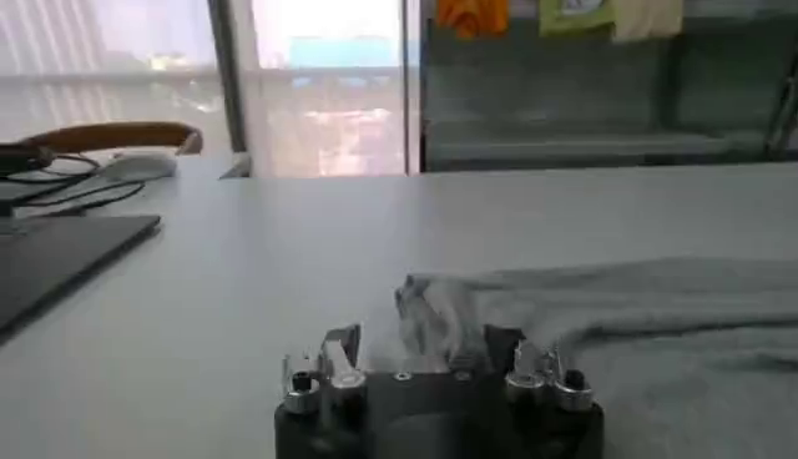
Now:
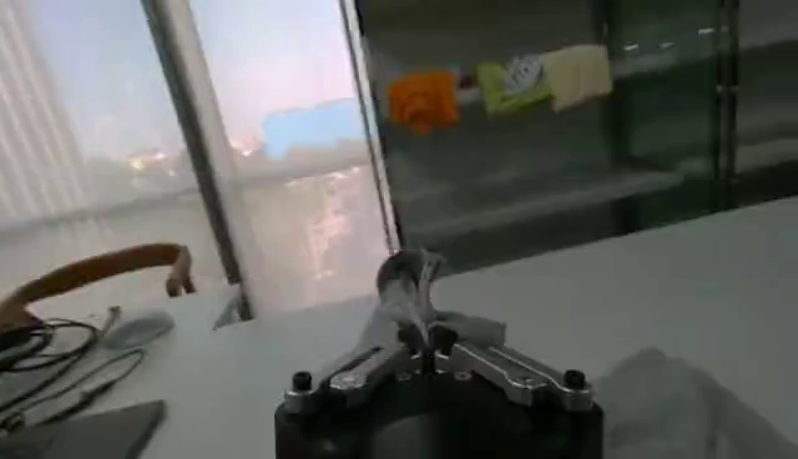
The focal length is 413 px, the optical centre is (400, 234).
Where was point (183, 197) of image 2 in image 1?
[200, 81]
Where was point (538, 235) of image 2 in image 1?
hidden
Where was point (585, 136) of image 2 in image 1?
[633, 89]
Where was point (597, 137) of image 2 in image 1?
[645, 93]
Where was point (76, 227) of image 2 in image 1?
[90, 91]
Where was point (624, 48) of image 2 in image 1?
out of view
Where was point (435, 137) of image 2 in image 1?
[475, 60]
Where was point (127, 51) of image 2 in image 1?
out of view
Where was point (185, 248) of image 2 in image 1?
[197, 130]
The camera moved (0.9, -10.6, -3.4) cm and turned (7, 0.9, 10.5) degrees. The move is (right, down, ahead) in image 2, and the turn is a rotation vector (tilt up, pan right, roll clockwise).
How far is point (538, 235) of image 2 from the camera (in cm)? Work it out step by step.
In image 1: hidden, so can't triangulate
Depth ≈ 163.1 cm
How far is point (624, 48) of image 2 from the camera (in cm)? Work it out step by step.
In image 1: out of view, so can't triangulate
Depth ≈ 149.6 cm
